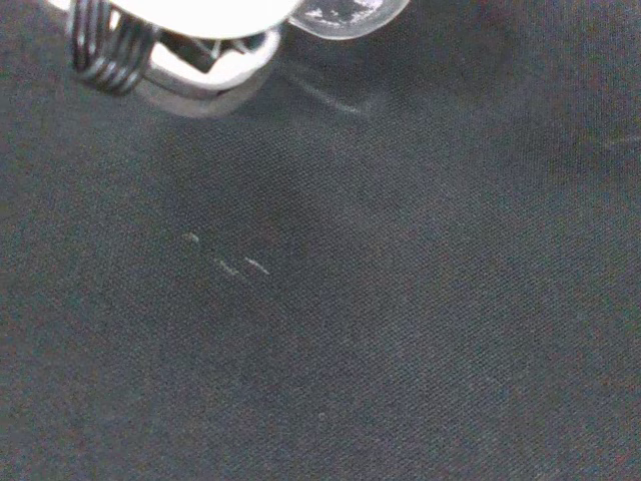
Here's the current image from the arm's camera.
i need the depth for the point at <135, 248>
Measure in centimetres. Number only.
13.0

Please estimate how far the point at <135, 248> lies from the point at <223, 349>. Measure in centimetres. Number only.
2.9

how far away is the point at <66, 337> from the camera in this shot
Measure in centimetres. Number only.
12.3

